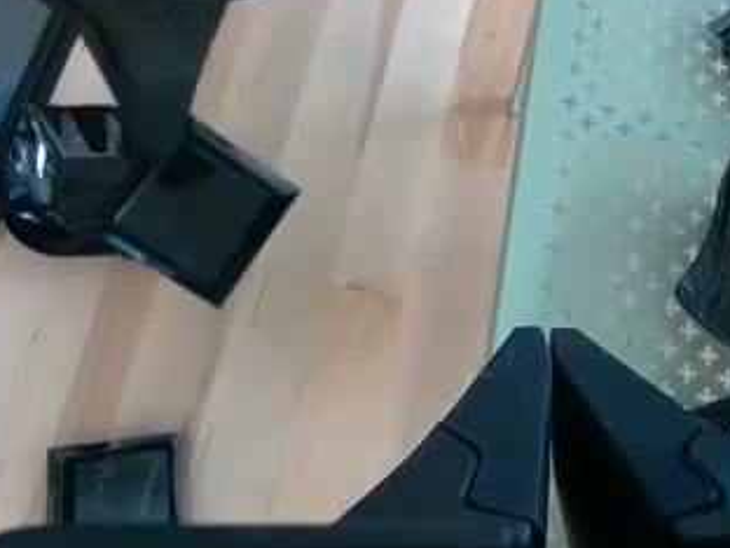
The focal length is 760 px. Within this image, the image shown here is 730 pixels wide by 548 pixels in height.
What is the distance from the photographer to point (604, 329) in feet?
0.906

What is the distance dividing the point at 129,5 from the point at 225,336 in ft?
0.657

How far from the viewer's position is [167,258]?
0.329m

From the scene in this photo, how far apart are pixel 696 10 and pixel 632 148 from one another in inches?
3.05

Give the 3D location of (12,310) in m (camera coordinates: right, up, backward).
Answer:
(-0.185, -0.019, -0.443)

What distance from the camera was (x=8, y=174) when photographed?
429mm

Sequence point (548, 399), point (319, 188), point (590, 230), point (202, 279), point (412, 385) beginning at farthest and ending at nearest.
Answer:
1. point (319, 188)
2. point (412, 385)
3. point (202, 279)
4. point (590, 230)
5. point (548, 399)

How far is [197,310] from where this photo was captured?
44.0cm

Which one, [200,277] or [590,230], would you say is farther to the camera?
[200,277]

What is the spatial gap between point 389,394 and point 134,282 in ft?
0.502

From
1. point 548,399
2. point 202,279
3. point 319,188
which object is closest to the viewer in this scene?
point 548,399

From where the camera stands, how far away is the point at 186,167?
0.337 metres

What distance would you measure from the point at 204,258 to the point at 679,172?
0.199 metres

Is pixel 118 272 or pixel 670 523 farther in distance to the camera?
pixel 118 272

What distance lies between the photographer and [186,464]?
1.365 ft

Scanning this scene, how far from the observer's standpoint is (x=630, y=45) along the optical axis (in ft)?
1.019

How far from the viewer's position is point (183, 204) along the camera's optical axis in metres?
0.334

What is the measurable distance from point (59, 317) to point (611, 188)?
30.3cm

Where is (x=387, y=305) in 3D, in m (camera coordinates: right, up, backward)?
(0.014, -0.018, -0.437)

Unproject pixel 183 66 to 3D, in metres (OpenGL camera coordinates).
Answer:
(-0.068, 0.080, -0.306)

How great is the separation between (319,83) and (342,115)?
0.027 meters

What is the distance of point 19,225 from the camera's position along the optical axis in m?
0.425

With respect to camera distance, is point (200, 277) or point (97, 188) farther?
point (97, 188)
